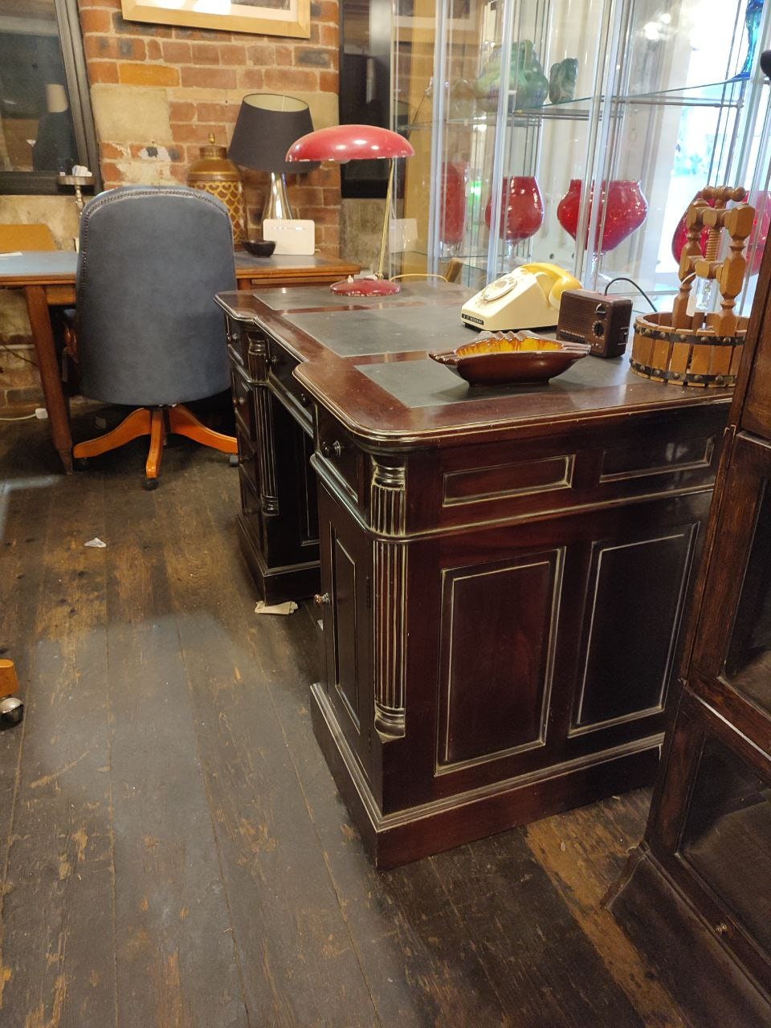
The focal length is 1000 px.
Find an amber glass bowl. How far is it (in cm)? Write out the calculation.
Location: (511, 359)
Edge pixels: (433, 359), (587, 352)
Span in pixels = sqrt((587 - 433)^2 + (359 - 352)^2) = 154 px
Physical span ≈ 29.6 cm
Distance = focal length * physical span / span in pixels = 1000 * 29.6 / 154 = 192.2 cm
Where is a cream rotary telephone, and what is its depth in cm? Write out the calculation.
Location: (520, 299)
Edge pixels: (462, 320), (577, 279)
Span in pixels = sqrt((577 - 462)^2 + (320 - 279)^2) = 122 px
Physical span ≈ 28.5 cm
Distance = focal length * physical span / span in pixels = 1000 * 28.5 / 122 = 233.6 cm
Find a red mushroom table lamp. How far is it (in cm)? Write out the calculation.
Location: (356, 150)
Edge pixels: (347, 125), (377, 294)
Span in pixels = sqrt((377 - 347)^2 + (294 - 125)^2) = 172 px
Physical span ≈ 45.6 cm
Distance = focal length * physical span / span in pixels = 1000 * 45.6 / 172 = 265.1 cm
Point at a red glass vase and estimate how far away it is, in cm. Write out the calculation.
Location: (612, 208)
Edge pixels: (557, 213), (646, 210)
Span in pixels = sqrt((646 - 557)^2 + (213 - 210)^2) = 89 px
Physical span ≈ 23.4 cm
Distance = focal length * physical span / span in pixels = 1000 * 23.4 / 89 = 262.9 cm
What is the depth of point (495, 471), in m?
1.86
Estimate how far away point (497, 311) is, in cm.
230.5
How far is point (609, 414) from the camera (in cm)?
184.2
